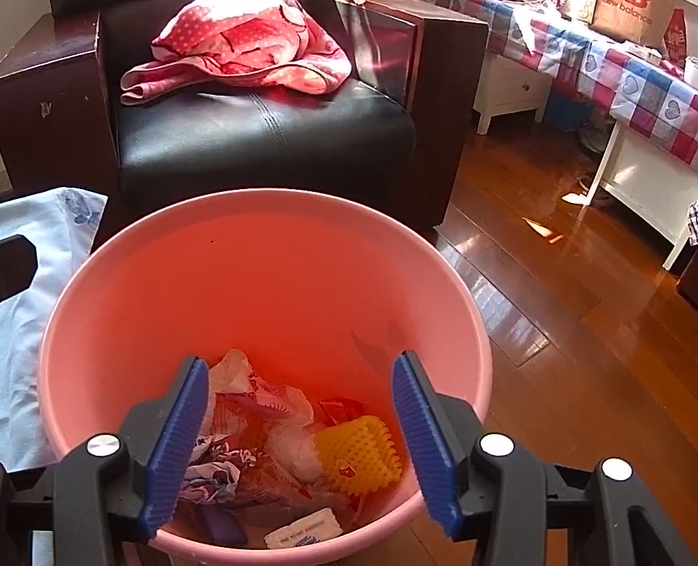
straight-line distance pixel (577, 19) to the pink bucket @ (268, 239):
1.528 metres
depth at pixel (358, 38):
0.828 metres
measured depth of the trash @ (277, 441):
0.329 metres
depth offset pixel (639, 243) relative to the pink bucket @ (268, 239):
0.871 metres
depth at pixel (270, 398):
0.326 metres
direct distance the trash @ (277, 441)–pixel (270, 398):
0.038 metres
